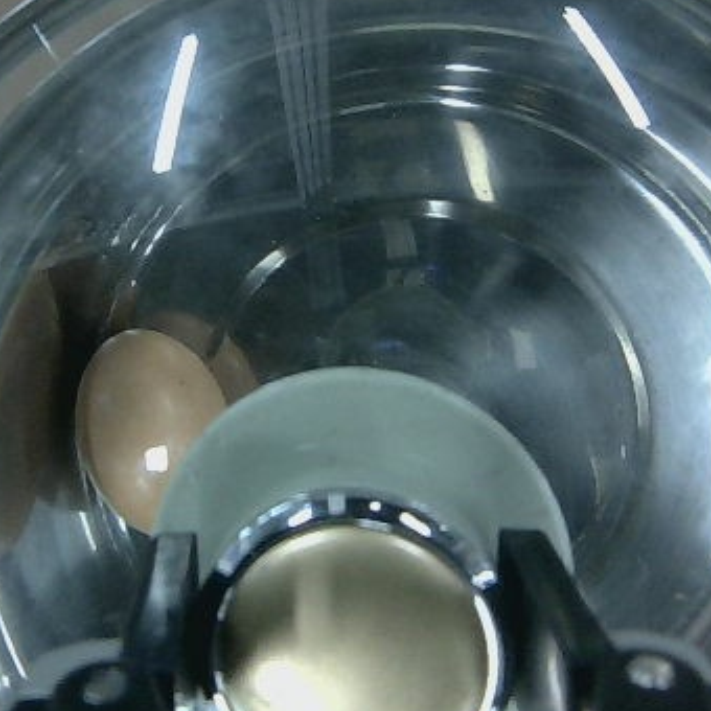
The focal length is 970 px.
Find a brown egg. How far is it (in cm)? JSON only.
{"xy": [151, 394], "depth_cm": 27.0}
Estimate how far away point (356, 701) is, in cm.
13.6
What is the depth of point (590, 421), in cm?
27.5
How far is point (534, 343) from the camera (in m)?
0.278
